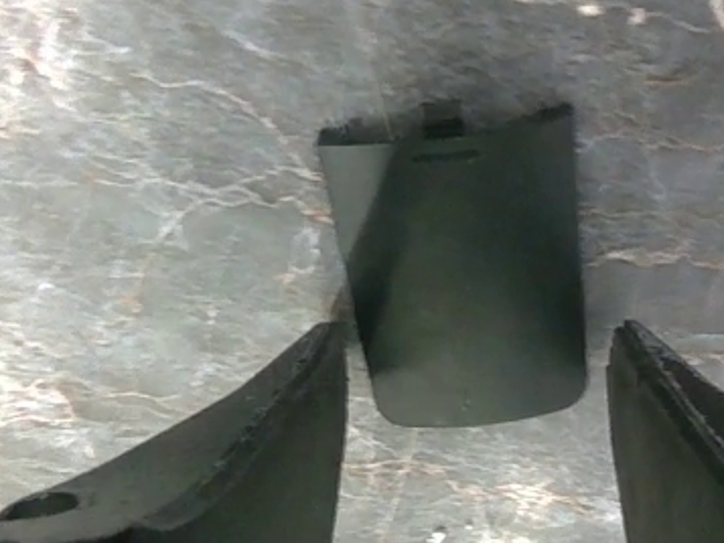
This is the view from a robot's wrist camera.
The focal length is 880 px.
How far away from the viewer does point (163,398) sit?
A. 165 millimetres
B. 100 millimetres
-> A
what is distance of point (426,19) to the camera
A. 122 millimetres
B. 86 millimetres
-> A
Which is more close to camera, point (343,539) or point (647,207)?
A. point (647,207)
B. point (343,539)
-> A
